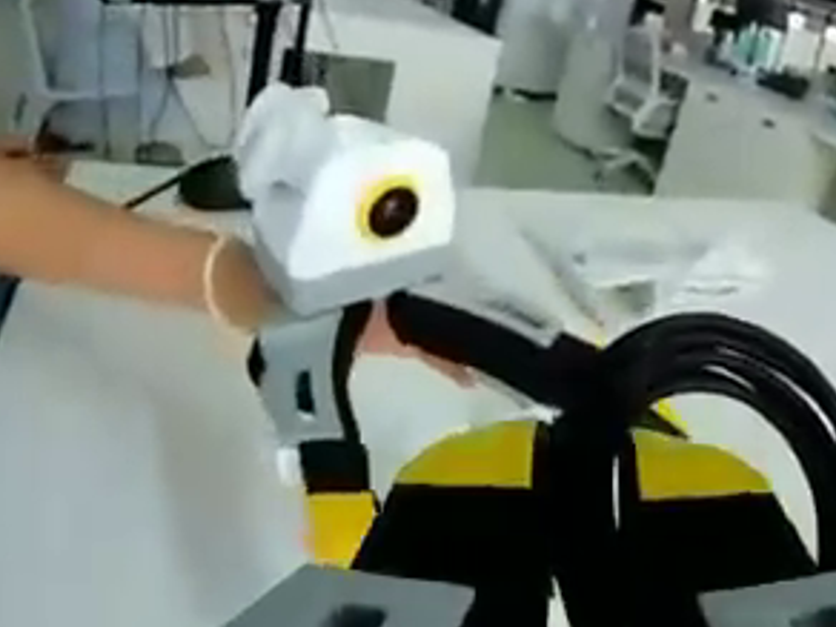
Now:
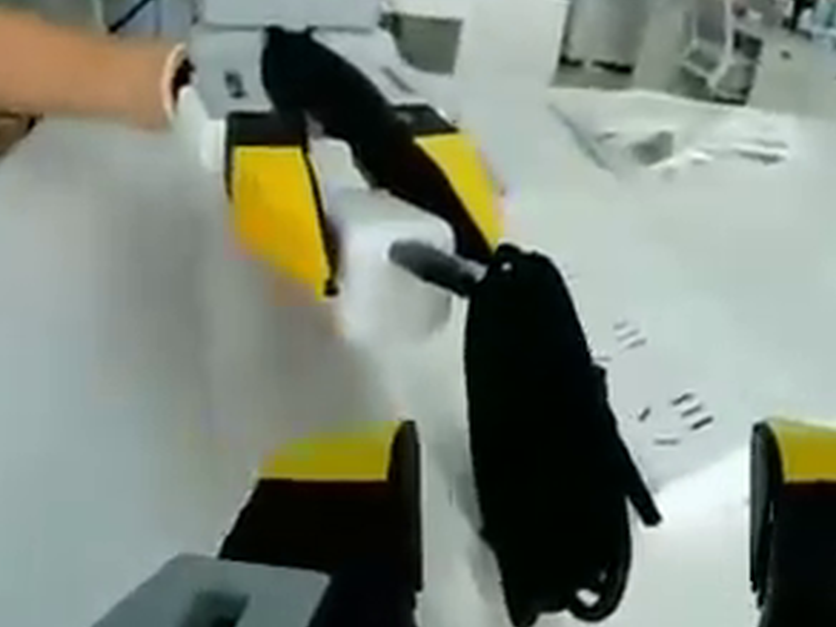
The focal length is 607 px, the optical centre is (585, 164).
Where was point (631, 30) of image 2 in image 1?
[554, 59]
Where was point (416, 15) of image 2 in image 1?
[351, 56]
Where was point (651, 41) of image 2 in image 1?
[574, 72]
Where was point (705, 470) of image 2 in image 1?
out of view
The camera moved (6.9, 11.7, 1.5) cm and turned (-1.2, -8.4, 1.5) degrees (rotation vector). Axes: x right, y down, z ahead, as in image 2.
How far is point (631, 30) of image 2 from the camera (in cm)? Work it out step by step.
In image 1: (554, 59)
Lens distortion: small
With the camera's turn undone = (554, 59) rotated by (1.2, 8.4, -1.5) degrees = (640, 45)
Parallax in y = 45 − 30 = 15 px
Pixels from centre = 45 − 164 = -119 px
Depth = (focal length × move down − pixels from centre × move ahead) ÷ parallax = (607 × 11.7 − (-119) × 1.5) ÷ 15 = (7101.9 − (-178.5)) ÷ 15 = 7280.4 ÷ 15 = 485.4 cm
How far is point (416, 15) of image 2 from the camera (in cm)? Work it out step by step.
In image 1: (351, 56)
Lens distortion: too large to triangulate
Estimated depth ≈ 200.9 cm
